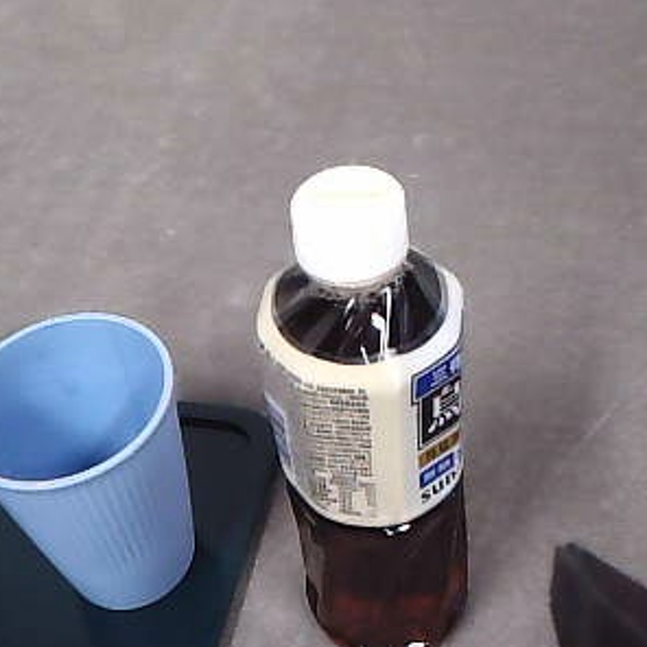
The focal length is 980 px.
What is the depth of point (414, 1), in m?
0.71
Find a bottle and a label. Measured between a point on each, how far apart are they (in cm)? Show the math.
Bottle: pixel (363, 315), depth ≈ 26.5 cm
Label: pixel (368, 436), depth ≈ 28.2 cm
Gap in the image plane ≈ 3.4 cm
Depth gap = 28.2 − 26.5 = 1.7 cm
Distance = √(gap in the image plane² + depth gap²) = √(3.4² + 1.7²) = 3.8 cm
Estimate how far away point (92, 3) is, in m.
0.77
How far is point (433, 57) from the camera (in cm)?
65.9
